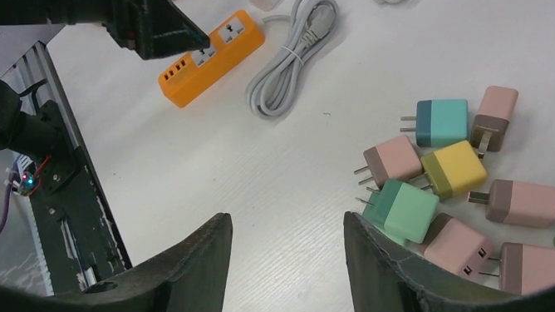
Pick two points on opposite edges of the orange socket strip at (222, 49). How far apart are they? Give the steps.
Actual size ≈ 15.6 cm
Endpoints: (166, 96), (255, 23)
Apparent size = √((255 − 166)² + (96 − 23)²) = 115 px
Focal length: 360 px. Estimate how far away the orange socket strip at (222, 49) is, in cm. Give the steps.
Distance = focal length × actual size / apparent size = 360 × 15.6 / 115 = 48.8 cm
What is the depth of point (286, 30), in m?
0.49
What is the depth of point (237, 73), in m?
0.50
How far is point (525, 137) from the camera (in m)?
0.33
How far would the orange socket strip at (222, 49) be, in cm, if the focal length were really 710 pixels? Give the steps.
Distance = focal length × actual size / apparent size = 710 × 15.6 / 115 = 96.3 cm
